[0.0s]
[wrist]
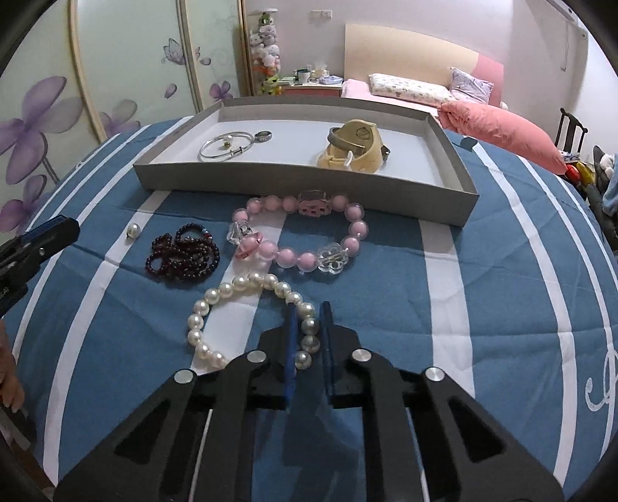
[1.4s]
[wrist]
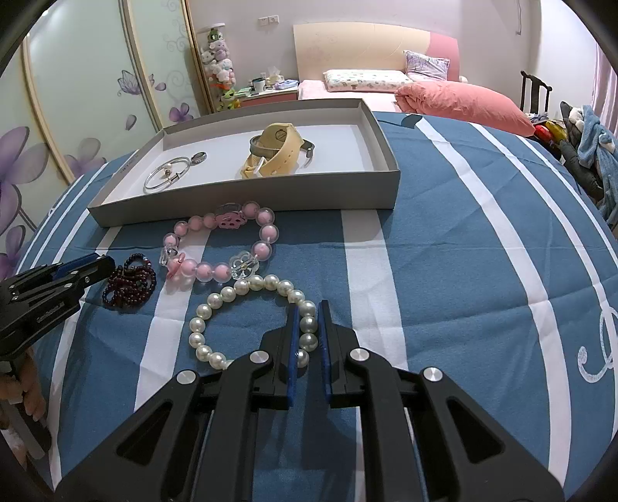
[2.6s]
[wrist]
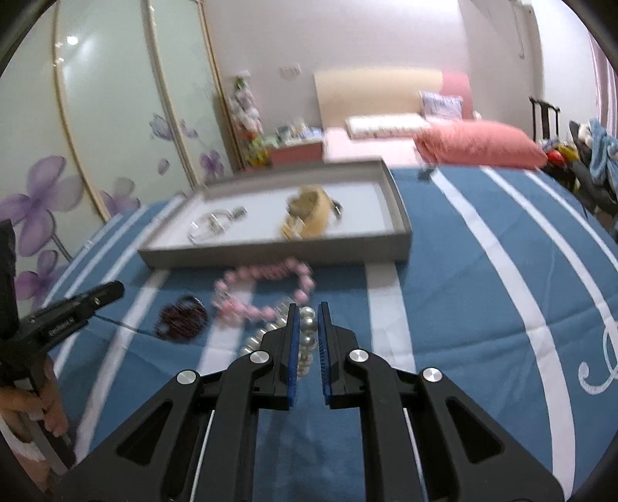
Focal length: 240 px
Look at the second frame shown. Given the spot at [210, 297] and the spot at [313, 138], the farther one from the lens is the spot at [313, 138].
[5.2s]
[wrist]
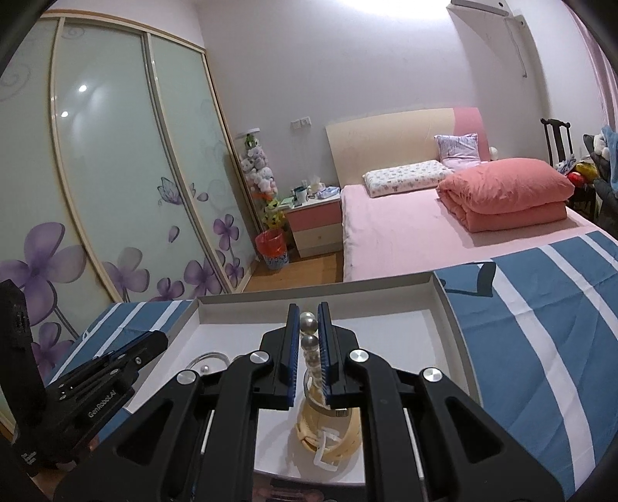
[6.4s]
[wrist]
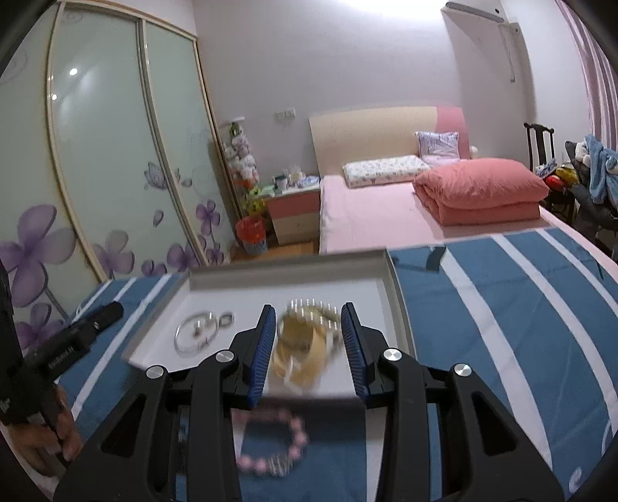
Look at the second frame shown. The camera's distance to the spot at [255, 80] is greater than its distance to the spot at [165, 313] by 1483mm.
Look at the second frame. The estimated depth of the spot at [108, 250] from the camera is 185mm.
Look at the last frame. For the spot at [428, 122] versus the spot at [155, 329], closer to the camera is the spot at [155, 329].
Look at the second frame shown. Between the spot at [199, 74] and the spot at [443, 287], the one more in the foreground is the spot at [443, 287].
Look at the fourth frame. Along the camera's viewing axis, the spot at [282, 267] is 2042mm out.
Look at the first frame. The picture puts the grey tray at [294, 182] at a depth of 174mm.
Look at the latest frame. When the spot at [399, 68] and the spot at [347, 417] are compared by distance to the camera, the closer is the spot at [347, 417].
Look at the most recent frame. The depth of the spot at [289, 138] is 2011mm.
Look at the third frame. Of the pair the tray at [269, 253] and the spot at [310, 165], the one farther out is the spot at [310, 165].
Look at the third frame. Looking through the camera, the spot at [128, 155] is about 932mm away.
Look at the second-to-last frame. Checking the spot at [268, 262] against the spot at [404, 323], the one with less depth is the spot at [404, 323].
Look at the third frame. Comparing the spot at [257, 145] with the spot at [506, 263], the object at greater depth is the spot at [257, 145].
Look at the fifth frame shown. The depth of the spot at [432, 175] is 1076mm.
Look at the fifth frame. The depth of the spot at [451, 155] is 1709mm.
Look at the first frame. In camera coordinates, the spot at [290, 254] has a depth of 146mm.
